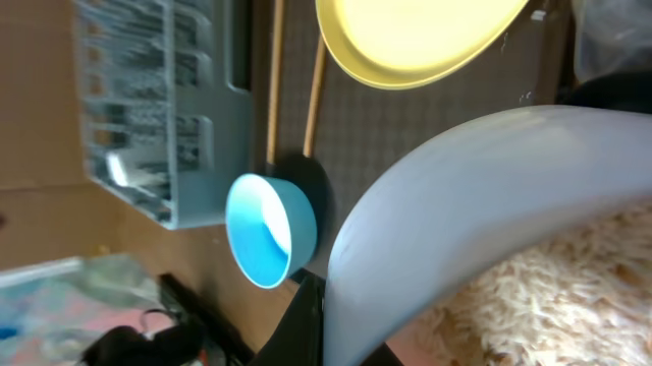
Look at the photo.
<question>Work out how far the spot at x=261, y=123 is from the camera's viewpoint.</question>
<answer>About 15.7 inches.</answer>
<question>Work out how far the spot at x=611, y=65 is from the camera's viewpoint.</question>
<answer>About 6.6 inches.</answer>
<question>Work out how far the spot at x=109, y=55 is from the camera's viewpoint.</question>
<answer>About 26.4 inches.</answer>
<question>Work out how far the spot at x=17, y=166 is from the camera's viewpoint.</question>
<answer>About 30.4 inches.</answer>
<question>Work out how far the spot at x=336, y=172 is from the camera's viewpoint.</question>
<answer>About 12.6 inches.</answer>
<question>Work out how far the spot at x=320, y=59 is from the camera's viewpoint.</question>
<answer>About 12.6 inches.</answer>
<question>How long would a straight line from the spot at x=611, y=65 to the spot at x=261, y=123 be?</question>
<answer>About 12.6 inches.</answer>
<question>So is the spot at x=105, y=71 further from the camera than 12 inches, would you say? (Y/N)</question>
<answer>Y.</answer>
